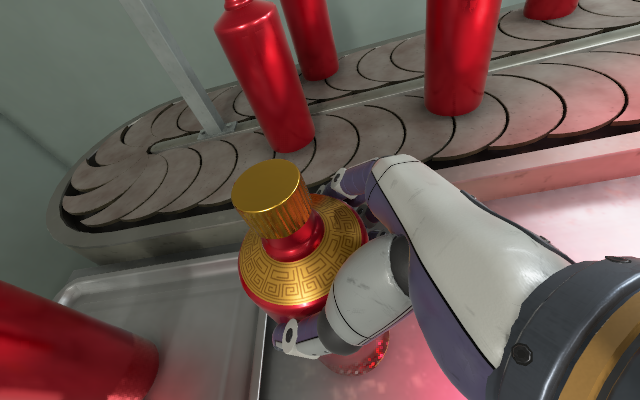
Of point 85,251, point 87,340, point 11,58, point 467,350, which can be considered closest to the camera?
point 467,350

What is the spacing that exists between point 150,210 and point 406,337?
1.361 feet

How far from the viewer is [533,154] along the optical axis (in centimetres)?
34.5

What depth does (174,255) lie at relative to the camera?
0.45 metres

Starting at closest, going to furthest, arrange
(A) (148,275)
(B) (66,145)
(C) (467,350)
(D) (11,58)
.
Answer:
(C) (467,350) < (A) (148,275) < (D) (11,58) < (B) (66,145)

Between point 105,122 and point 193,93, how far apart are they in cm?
80.9

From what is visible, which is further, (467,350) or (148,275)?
(148,275)

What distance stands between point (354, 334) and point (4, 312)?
0.27 m

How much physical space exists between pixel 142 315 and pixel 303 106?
0.37 m

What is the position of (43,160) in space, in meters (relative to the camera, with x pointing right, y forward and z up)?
(-1.091, 1.112, 0.156)

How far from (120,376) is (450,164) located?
0.47 meters

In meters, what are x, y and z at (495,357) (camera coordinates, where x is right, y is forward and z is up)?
(0.038, 0.062, -0.034)

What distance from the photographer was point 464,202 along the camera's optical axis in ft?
0.32

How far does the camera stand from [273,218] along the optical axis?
4.92 inches

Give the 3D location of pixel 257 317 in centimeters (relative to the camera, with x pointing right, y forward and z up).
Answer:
(-7.4, 33.5, -14.0)

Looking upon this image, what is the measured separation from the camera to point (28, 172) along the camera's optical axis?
1.05m

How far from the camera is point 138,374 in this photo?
1.004 feet

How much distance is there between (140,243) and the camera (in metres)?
0.43

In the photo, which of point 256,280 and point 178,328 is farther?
point 178,328

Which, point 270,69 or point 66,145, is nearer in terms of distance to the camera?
point 270,69

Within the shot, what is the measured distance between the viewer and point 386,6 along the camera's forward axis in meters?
0.79

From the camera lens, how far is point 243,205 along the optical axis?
0.12 meters

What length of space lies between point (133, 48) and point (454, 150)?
97.1 centimetres
